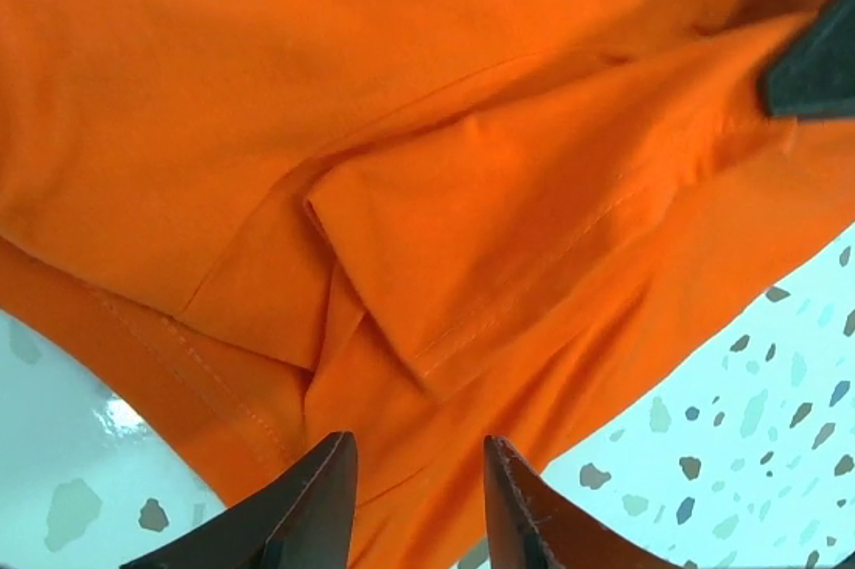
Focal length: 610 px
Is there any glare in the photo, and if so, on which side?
Yes, at the lower left
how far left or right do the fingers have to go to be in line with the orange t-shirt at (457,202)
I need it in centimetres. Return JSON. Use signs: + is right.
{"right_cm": 1.1}
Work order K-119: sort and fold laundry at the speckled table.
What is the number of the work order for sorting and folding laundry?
The work order number is K-119.
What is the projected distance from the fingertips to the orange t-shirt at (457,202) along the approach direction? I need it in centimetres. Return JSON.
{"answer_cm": 8.0}
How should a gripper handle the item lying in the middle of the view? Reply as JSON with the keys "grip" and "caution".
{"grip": "pinch a raised fold or an edge gently", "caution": "avoid snagging or pulling hard on the stitching"}
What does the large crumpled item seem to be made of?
It seems to be made of a soft, thin fabric such as cotton jersey.
